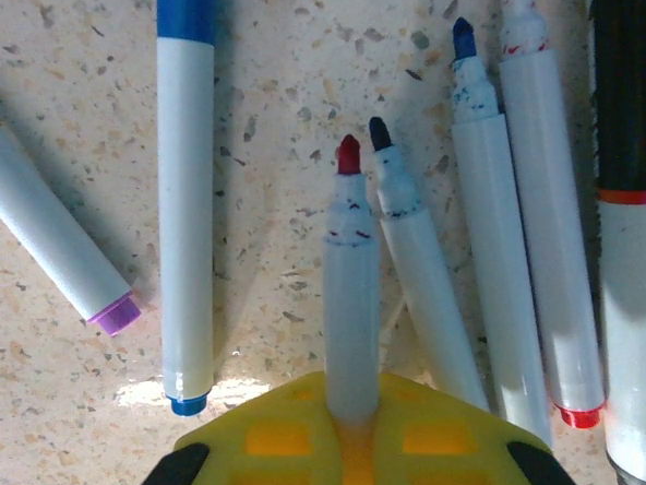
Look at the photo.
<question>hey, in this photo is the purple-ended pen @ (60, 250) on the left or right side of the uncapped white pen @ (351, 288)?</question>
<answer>left</answer>
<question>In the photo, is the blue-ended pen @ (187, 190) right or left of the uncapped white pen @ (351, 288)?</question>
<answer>left</answer>
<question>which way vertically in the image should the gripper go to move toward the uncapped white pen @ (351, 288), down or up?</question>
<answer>up</answer>
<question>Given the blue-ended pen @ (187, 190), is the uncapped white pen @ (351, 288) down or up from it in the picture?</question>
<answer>down</answer>
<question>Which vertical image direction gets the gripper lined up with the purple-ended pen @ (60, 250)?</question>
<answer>up</answer>
